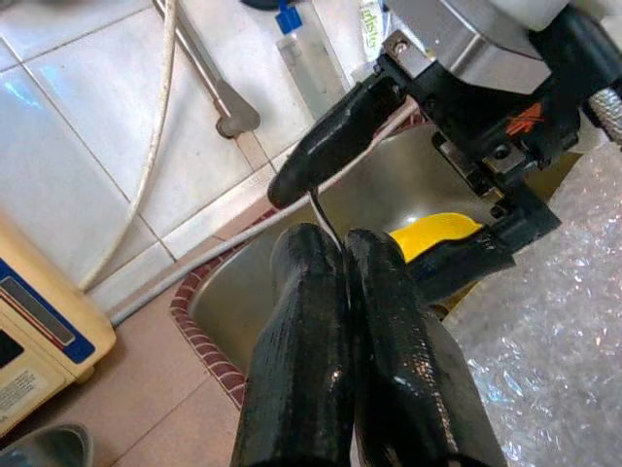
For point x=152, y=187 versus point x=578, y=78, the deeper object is point x=152, y=187.
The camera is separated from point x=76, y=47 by 0.443 m.
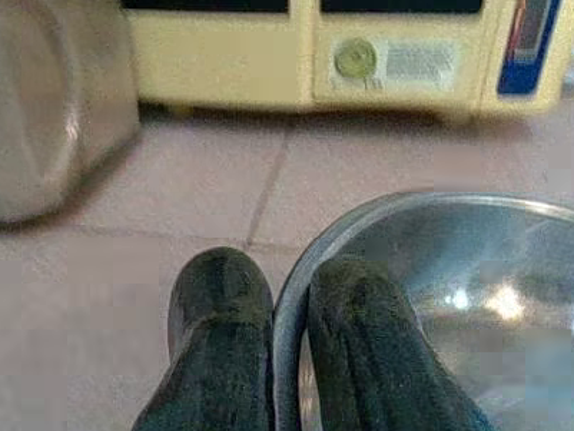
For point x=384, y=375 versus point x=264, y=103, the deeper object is point x=264, y=103.
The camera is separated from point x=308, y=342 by 0.098 m.
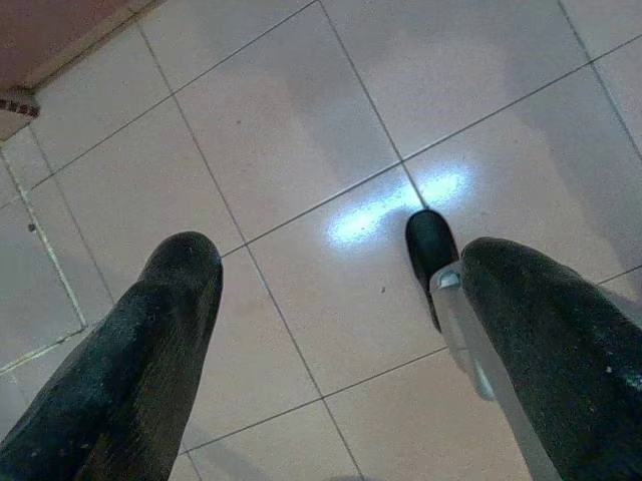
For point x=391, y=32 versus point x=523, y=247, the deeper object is point x=391, y=32.
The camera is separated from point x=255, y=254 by 0.685 m.
